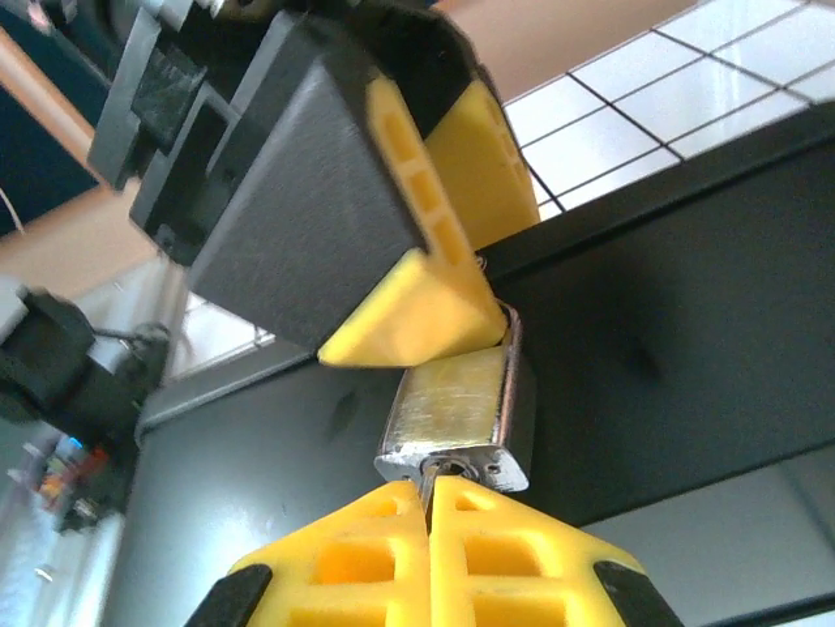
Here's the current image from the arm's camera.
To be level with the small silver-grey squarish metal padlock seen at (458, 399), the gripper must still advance 1.9 cm.
